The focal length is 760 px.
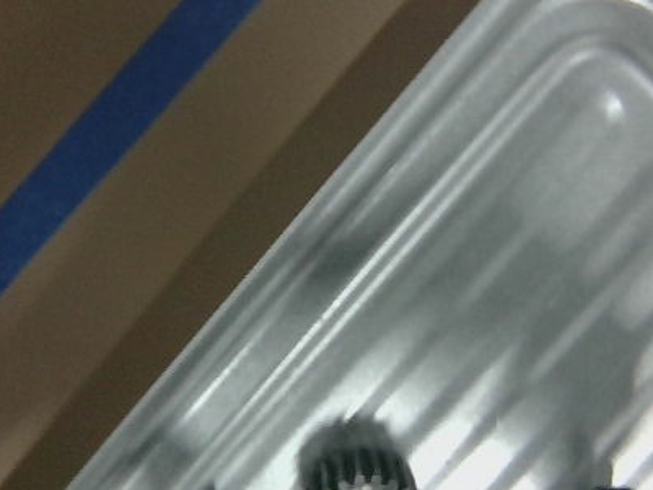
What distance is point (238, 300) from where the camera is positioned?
5.06 inches

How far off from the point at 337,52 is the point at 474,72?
0.02 metres

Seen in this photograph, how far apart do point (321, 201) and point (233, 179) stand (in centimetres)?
2.0

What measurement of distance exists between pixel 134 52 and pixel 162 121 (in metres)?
0.01

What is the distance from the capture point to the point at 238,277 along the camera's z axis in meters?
0.14

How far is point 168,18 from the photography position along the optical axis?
0.430 ft

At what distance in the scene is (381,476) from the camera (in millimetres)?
134

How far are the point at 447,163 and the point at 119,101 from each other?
2.30 inches

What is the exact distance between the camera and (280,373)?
140 mm

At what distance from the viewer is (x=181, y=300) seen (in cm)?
13.9

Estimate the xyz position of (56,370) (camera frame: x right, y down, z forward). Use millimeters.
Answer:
(-49, 23, 140)

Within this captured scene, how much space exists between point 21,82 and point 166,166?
28mm

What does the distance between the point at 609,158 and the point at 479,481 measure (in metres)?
0.07

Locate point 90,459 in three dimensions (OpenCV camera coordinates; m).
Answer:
(-0.043, 0.039, 0.138)

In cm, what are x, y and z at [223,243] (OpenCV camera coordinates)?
(-1.8, 0.0, 13.7)

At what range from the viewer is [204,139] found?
13.4 cm

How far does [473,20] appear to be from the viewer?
0.12 m

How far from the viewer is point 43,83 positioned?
0.433 feet
